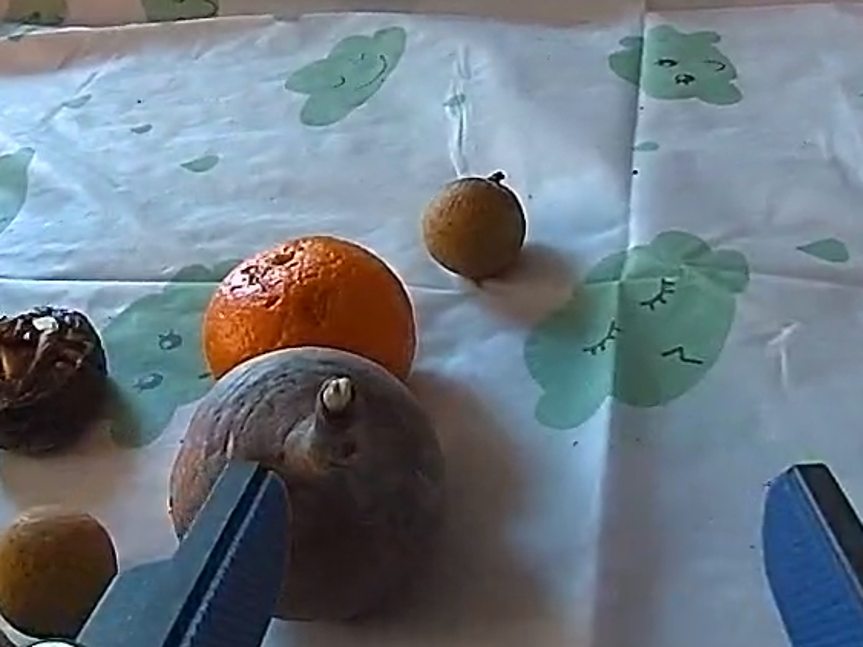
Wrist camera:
Sweeping a sheet leftward across the whole view, which ends up covered last: the tangerine at column 310, row 287 or the yellowish fruit at column 472, row 224? Answer: The tangerine
To make 'the yellowish fruit at column 472, row 224 is ___ the camera than the dark brown round fruit at column 344, row 433' true, which would you put in the blank, farther from or closer to? Answer: Farther from
If the dark brown round fruit at column 344, row 433 is ranked as more distant from the camera than the yellowish fruit at column 472, row 224, is that ranking correct or wrong? Answer: Wrong
Which sideways nudge to the tangerine at column 310, row 287 is the risky one with the yellowish fruit at column 472, row 224 nearby, left or right from the camera's view? Answer: Right
Scanning the photo from top to bottom, do you reach the yellowish fruit at column 472, row 224 after the dark brown round fruit at column 344, row 433? Answer: No
